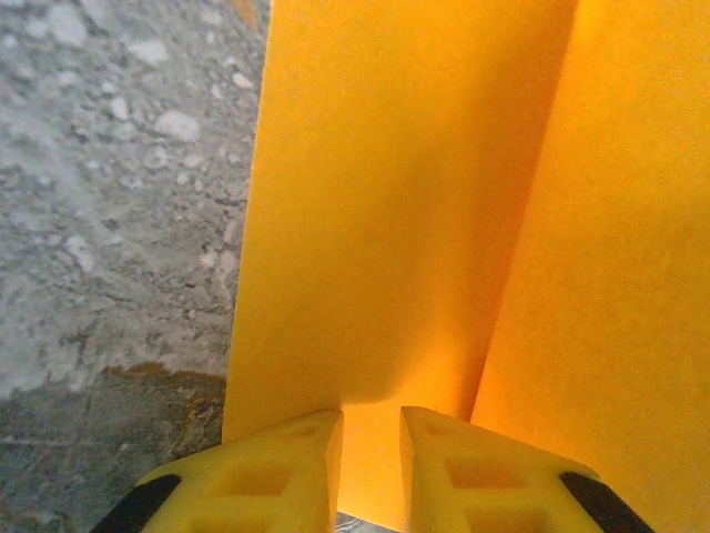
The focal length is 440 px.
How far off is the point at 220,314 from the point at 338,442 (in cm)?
4.0

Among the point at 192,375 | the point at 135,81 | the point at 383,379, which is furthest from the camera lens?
the point at 383,379

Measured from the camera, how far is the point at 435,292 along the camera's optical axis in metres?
0.087

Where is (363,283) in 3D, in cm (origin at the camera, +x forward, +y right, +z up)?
(7.5, 0.0, -0.3)

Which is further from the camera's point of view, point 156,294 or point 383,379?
point 383,379

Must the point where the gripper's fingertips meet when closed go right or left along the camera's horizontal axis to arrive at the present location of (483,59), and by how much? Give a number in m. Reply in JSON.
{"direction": "right", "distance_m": 0.019}

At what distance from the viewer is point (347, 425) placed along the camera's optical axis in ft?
0.296

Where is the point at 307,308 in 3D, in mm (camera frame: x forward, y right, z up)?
(70, -8, -7)

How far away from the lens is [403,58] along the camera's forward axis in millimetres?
61

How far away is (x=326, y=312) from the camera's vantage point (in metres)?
0.073

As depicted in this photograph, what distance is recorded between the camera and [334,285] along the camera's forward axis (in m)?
0.072

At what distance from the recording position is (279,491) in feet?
0.224

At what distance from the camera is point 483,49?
6.9 centimetres

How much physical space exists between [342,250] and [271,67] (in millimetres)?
29

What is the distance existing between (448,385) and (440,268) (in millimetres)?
35

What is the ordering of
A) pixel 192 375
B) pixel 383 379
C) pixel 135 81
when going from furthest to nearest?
pixel 383 379
pixel 192 375
pixel 135 81

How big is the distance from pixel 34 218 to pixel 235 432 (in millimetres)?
47

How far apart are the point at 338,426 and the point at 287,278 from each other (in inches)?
1.44

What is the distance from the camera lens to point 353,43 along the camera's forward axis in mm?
55

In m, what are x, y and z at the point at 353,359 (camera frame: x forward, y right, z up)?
(0.082, -0.001, -0.017)

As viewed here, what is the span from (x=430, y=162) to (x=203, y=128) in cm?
3.8

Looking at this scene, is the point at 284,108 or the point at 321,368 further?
the point at 321,368

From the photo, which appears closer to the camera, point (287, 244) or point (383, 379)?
point (287, 244)

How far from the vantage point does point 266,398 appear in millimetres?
74

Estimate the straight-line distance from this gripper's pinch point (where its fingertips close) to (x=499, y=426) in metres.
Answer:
0.036

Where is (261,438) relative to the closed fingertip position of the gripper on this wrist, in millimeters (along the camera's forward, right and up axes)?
(-18, -18, 5)
